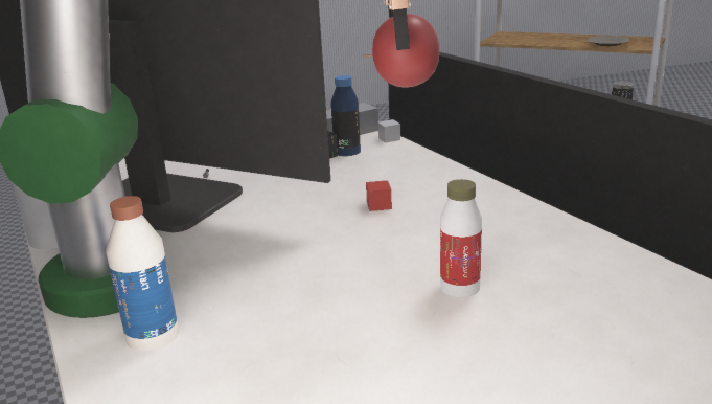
What is the depth value of the bottle at (345, 116) in cm?
Answer:
116.6 cm.
Order the point at (176, 264) and the point at (453, 184) by distance to the camera: which is closest?
Answer:
The point at (453, 184).
Estimate depth: the point at (61, 132). (Unit: cm)
Answer:
67.1 cm.
Is the monitor at (194, 66) out past 40 cm from the camera? Return a boolean.
Answer:
True
Is it the block at (379, 196) or the point at (452, 245) that's farther from the camera?
Answer:
The block at (379, 196).
Tell me how far it is between the block at (379, 196) and the monitor at (194, 66). (Unit: cm)
Answer:
31.3 cm.
Quick one: depth of the point at (77, 177) in cm?
Answer:
69.1 cm.
